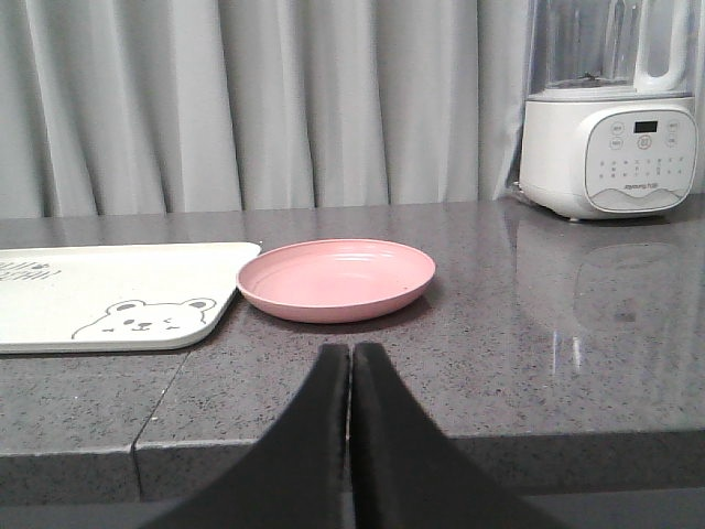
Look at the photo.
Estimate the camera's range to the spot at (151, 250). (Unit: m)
about 0.699 m

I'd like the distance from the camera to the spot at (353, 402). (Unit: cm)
about 9.8 cm

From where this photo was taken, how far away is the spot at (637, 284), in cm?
about 55.1 cm

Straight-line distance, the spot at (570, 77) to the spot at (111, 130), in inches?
about 29.6 in

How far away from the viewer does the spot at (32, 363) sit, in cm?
about 44.5 cm

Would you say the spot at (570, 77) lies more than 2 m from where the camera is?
no

